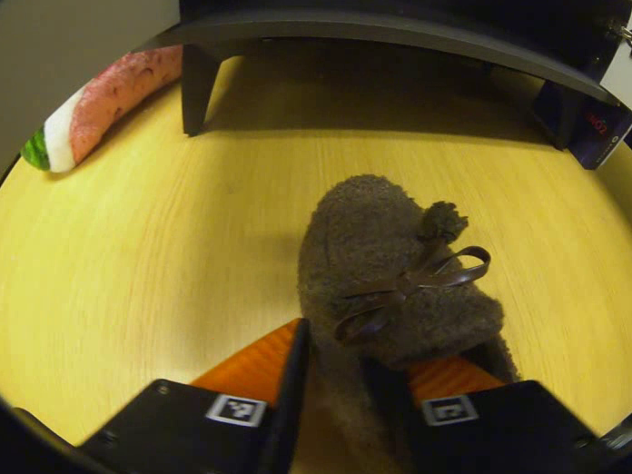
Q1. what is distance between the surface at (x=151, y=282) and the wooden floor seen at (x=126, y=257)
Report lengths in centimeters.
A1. 2.9 centimeters.

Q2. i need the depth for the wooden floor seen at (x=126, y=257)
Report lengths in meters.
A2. 0.155 meters.

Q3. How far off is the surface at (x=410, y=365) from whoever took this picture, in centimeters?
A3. 8.8 centimeters.

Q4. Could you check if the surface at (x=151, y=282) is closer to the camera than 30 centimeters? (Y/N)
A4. Y.

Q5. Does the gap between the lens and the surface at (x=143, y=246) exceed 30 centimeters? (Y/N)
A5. N.

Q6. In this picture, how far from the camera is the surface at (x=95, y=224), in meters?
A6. 0.166 meters.

